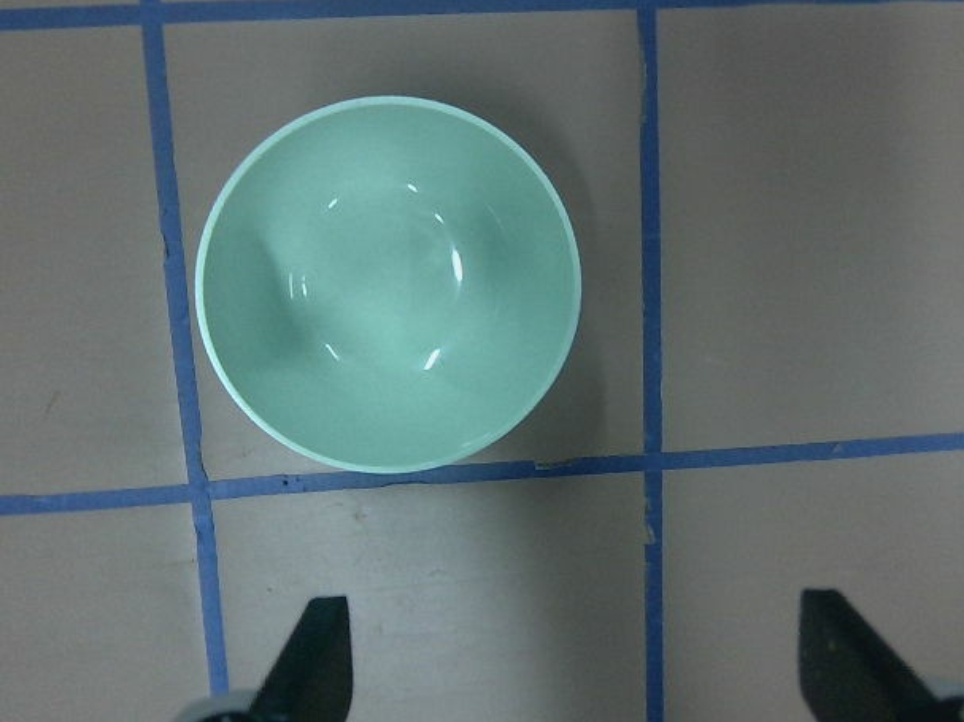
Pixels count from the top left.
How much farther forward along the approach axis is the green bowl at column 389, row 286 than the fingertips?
210 millimetres
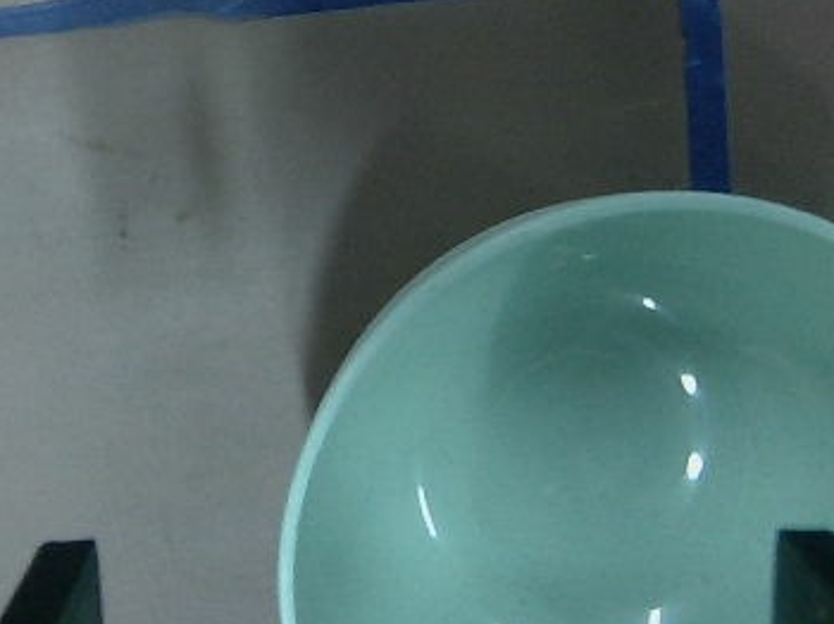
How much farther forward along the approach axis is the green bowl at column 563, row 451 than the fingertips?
113 millimetres
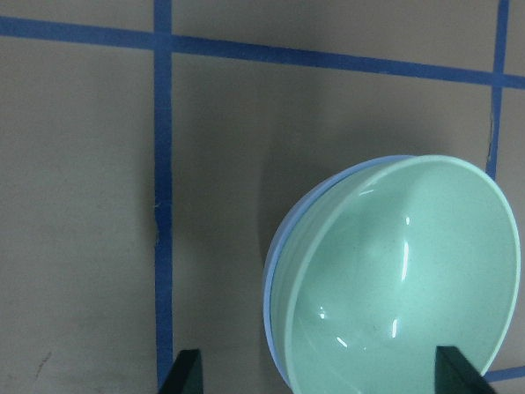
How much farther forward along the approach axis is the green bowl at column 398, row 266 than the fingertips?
118 millimetres
